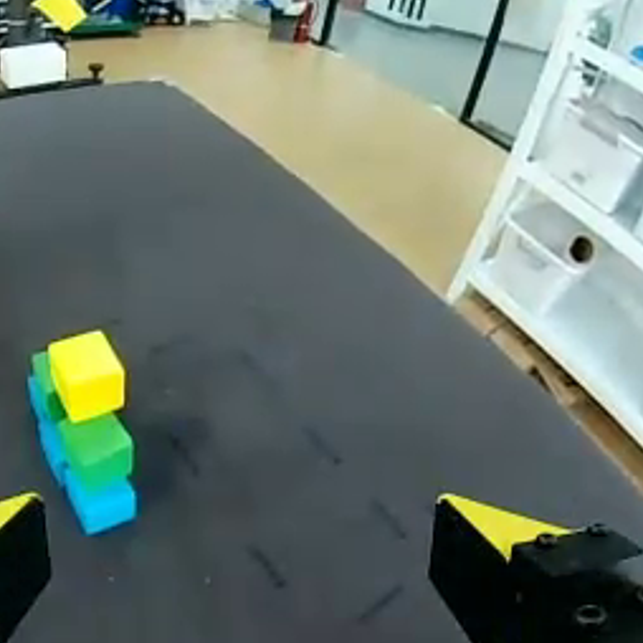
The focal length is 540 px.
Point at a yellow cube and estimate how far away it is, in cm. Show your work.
Pixel: (87, 373)
Endpoints: (76, 338), (100, 412)
Size in the image = sqrt((100 - 76)^2 + (412 - 338)^2) = 78 px
Real size: about 3.9 cm
Depth = focal length * real size / size in the image = 540 * 3.9 / 78 = 27.0 cm
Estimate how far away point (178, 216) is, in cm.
52.2
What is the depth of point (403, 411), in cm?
38.7
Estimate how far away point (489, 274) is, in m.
1.632
